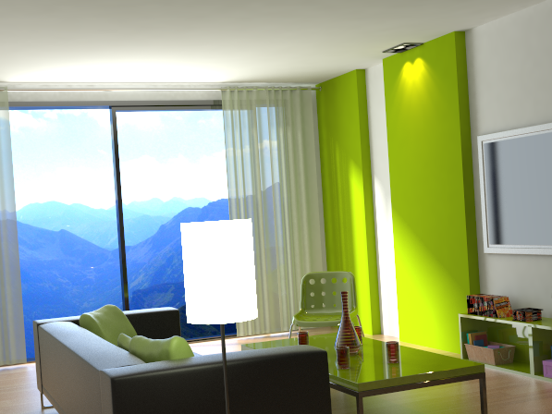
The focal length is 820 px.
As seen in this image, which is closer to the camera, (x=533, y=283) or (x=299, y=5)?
(x=299, y=5)

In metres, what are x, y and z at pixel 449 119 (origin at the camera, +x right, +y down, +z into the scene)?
(1.42, -0.71, 6.81)

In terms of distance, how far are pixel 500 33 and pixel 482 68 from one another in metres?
0.33

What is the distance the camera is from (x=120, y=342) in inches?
171

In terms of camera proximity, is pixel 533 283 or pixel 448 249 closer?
pixel 533 283

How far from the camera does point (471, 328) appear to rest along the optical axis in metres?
6.55

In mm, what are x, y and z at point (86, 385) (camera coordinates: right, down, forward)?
(-914, 863, 3896)

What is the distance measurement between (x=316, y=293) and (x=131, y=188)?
26.6ft

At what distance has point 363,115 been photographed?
818 centimetres

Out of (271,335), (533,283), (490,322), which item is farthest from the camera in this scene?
(271,335)

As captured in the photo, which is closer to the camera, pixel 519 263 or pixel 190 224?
pixel 190 224

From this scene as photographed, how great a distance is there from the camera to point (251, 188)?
8.49m

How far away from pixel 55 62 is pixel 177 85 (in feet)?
5.83

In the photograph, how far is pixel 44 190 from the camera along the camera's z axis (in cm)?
1380

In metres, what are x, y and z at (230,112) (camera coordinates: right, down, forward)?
(-0.47, -0.97, 8.42)

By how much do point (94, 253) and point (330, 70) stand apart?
7.32 metres

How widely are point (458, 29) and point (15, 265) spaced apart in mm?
4419

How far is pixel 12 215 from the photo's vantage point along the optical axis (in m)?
7.51

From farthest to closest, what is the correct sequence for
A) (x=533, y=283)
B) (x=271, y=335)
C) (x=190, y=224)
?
1. (x=271, y=335)
2. (x=533, y=283)
3. (x=190, y=224)

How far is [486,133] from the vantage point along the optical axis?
258 inches

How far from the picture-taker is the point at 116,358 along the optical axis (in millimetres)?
3812

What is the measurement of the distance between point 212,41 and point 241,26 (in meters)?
0.49

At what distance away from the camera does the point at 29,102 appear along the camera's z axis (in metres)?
7.73
